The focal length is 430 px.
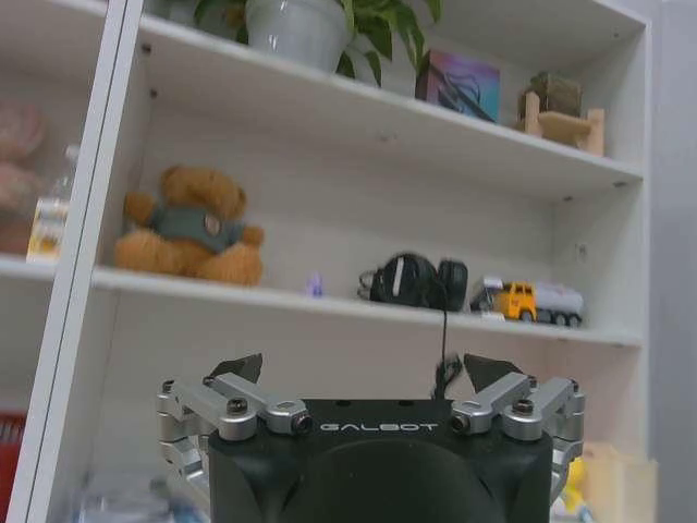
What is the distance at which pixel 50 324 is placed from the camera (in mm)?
498

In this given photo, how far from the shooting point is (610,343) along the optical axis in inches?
34.28

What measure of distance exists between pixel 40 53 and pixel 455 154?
0.718 metres

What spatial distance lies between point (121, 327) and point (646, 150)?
1.066 m

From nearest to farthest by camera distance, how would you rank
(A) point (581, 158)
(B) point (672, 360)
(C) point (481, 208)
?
(A) point (581, 158)
(C) point (481, 208)
(B) point (672, 360)

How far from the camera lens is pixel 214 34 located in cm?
79.5

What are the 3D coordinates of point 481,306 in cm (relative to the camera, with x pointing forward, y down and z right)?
(81.5, 7.9, 26.5)

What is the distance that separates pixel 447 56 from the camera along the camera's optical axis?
80.9 centimetres

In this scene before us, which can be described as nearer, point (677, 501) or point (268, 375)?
point (268, 375)

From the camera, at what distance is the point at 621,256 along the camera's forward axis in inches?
34.75

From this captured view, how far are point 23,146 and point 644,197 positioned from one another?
3.657ft

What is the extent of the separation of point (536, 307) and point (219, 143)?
719mm

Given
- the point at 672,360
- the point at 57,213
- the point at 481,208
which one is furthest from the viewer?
the point at 672,360

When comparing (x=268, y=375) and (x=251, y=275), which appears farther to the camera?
(x=268, y=375)

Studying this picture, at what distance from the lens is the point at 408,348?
0.913 m

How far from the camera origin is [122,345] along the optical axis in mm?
728

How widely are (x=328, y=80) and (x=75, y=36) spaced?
358mm

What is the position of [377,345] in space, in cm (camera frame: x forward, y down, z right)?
(88.8, 16.8, 7.1)

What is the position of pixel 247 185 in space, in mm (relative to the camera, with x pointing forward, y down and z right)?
(824, -154, -184)

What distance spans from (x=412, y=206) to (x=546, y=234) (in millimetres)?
380

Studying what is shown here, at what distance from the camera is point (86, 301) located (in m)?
0.513

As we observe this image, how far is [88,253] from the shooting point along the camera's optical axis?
0.517 metres

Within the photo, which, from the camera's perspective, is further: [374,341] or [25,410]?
[374,341]
